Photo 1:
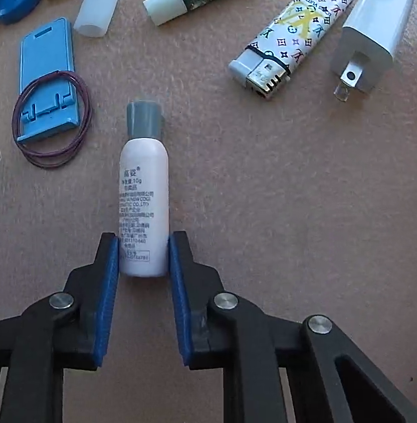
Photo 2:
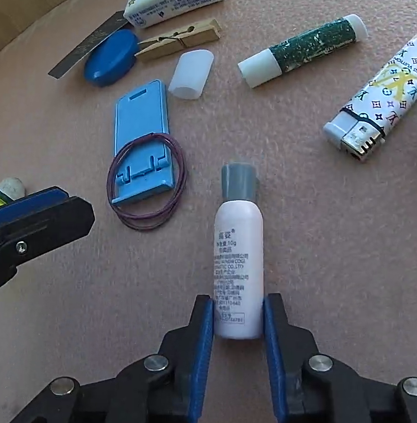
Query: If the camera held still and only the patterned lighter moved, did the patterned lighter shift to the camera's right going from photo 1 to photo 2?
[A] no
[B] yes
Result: B
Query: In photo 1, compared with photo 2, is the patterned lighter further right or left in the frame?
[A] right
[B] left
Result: B
